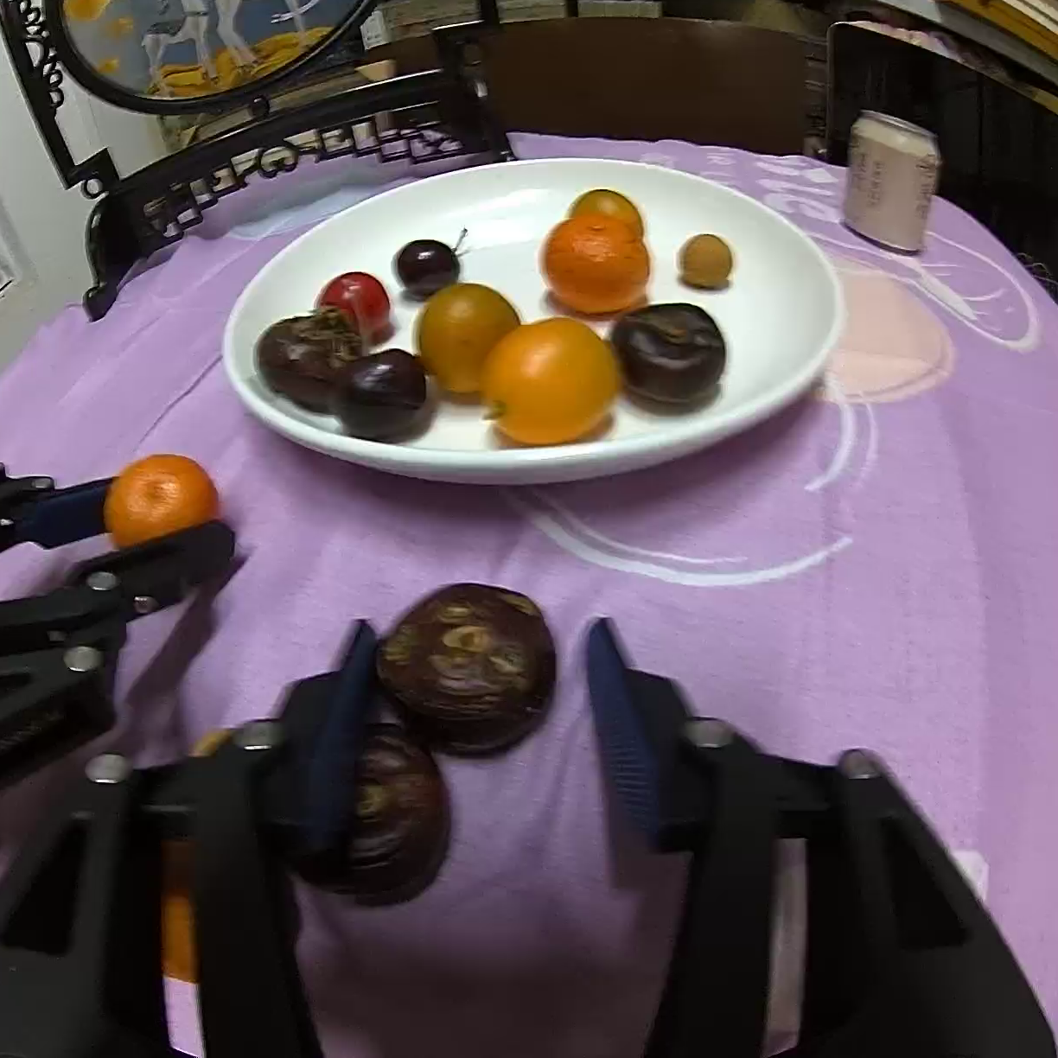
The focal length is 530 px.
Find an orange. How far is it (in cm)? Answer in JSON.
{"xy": [552, 380], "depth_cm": 14.0}
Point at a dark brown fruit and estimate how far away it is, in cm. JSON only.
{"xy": [466, 666], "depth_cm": 10.7}
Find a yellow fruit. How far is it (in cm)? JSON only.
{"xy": [466, 318], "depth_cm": 15.8}
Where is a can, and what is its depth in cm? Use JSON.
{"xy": [879, 201], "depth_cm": 23.0}
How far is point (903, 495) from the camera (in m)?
0.134
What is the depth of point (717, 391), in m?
0.163
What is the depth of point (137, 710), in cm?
12.6
